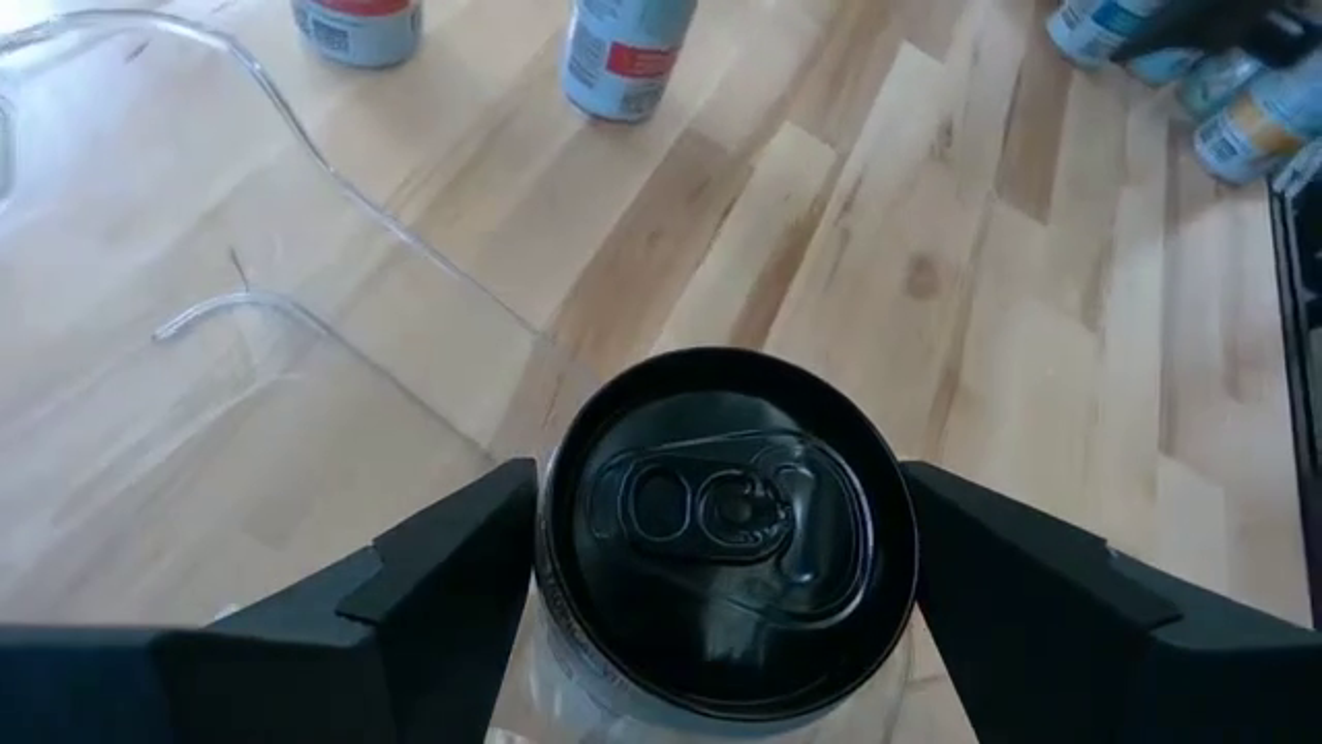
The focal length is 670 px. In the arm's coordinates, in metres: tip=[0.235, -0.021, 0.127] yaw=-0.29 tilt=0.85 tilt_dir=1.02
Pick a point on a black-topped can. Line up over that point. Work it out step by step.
Black-topped can: pixel (728, 536)
Going straight down, the gripper lands at: (727, 494)
Gap right in the picture ≈ -0.004 m
Gap up in the picture ≈ -0.010 m
Picture right, in the arm's axes = (cos(yaw), sin(yaw)) = (cos(-0.29), sin(-0.29)) = (0.958, -0.286)
Picture up, in the arm's axes = (-sin(yaw), cos(yaw)) = (0.286, 0.958)
Move = gap right × picture right + gap up × picture up = -0.004 × (0.958, -0.286) + (-0.010) × (0.286, 0.958) = (-0.007, -0.008) m
Target = tip + move = (0.235, -0.021) + (-0.007, -0.008) = (0.228, -0.029) m
Length of the move = √((-0.007)² + (-0.008)²) = 0.011 m
Lined up to begin with (within 0.02 m)? 0.011 < 0.02, so yes
